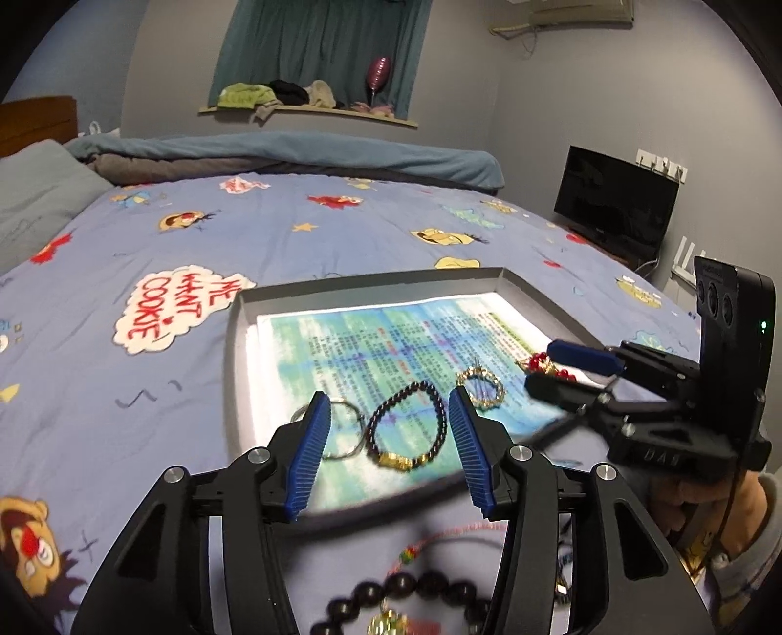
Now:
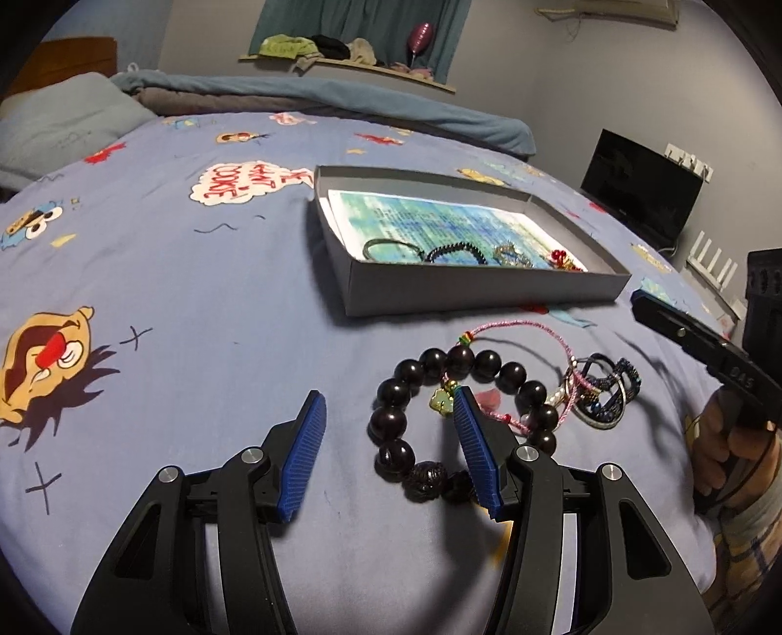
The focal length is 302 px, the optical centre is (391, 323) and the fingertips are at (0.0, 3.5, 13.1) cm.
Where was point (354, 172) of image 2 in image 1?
[282, 290]
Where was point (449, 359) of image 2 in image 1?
[386, 589]
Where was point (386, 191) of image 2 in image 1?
[326, 305]
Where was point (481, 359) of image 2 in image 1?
[424, 583]
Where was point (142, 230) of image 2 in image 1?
[71, 394]
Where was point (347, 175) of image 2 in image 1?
[277, 295]
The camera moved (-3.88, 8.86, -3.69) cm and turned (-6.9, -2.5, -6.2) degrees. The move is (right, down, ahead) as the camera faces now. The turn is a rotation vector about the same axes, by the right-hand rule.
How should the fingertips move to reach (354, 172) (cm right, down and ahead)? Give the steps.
Match in image 1: (282, 290)
Lens distortion: too large to triangulate
Depth ≈ 28.0 cm
Right of the camera ≈ -3.8 cm
Down from the camera ≈ -15.5 cm
From the fingertips = (right, down, depth) − fingertips = (-3.8, -15.5, 28.0) − (0.0, 3.5, 13.1) = (-3.8, -19.0, 14.9) cm
If I closed now, would that point be between the fingertips? no
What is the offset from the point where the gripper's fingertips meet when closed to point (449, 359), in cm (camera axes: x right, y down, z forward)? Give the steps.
Match in image 1: (386, 589)
Lens distortion: too large to triangulate
Depth ≈ 14.4 cm
Right of the camera = (x − centre x) × depth ÷ focal length = (449 − 391) × 14.4 ÷ 302 = 2.8 cm
Down from the camera = (y − centre y) × depth ÷ focal length = (359 − 323) × 14.4 ÷ 302 = 1.7 cm
From the fingertips = (right, down, depth) − fingertips = (2.8, 1.7, 14.4) − (0.0, 3.5, 13.1) = (2.8, -1.8, 1.3) cm
If I closed now, would that point be between the fingertips? no
